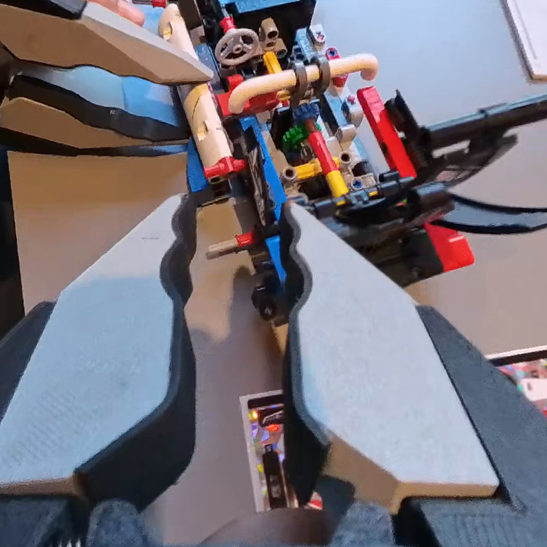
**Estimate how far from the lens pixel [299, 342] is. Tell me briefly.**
The range from the camera to pixel [299, 342] is 8.7 cm.

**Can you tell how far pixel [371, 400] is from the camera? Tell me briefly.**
The depth of pixel [371, 400] is 7.7 cm.

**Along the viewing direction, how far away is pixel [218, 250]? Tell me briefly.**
In camera coordinates, pixel [218, 250] has a depth of 24.7 cm.

